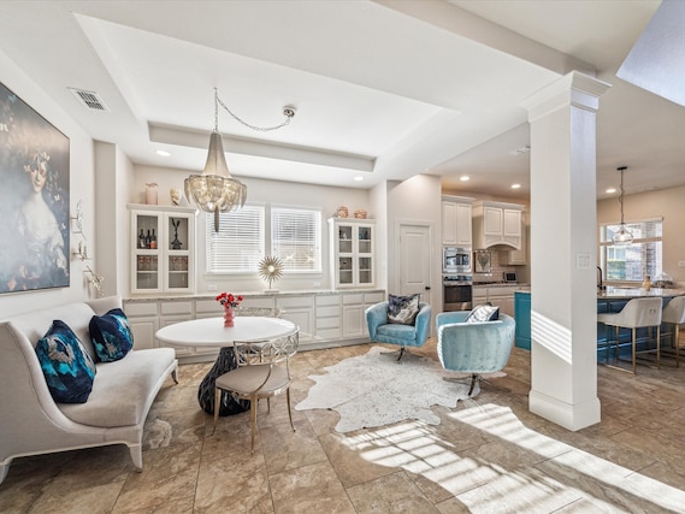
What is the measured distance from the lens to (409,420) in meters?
2.57

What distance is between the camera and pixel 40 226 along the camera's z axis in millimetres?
2545

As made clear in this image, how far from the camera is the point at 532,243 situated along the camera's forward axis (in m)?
2.65

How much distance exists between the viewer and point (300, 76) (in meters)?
2.71

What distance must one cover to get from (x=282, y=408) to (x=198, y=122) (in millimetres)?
3083

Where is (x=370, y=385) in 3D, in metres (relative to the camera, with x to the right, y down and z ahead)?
(0.29, 1.33, 3.30)

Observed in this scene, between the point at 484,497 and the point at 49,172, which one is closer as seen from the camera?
the point at 484,497

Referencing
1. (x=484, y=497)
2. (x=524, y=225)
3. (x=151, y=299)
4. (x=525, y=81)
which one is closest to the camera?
(x=484, y=497)

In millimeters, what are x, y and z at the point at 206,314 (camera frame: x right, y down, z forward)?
(-1754, 749, 4196)

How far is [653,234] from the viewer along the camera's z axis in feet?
20.8

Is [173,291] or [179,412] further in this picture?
[173,291]

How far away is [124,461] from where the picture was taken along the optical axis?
2128 mm

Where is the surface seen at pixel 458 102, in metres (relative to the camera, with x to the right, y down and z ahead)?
(1.01, -1.33, 2.73)

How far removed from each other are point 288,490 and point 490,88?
3.12 m

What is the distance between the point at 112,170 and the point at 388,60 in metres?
3.30

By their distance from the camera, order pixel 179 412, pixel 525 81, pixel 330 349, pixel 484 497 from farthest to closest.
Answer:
pixel 330 349 → pixel 179 412 → pixel 525 81 → pixel 484 497

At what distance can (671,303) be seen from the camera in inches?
152

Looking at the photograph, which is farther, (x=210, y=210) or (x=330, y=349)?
(x=330, y=349)

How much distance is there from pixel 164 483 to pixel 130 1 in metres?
2.69

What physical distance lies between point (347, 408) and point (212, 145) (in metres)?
2.64

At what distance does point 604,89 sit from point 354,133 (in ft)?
7.79

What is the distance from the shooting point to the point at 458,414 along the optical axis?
104 inches

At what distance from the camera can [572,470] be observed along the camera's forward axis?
192 centimetres
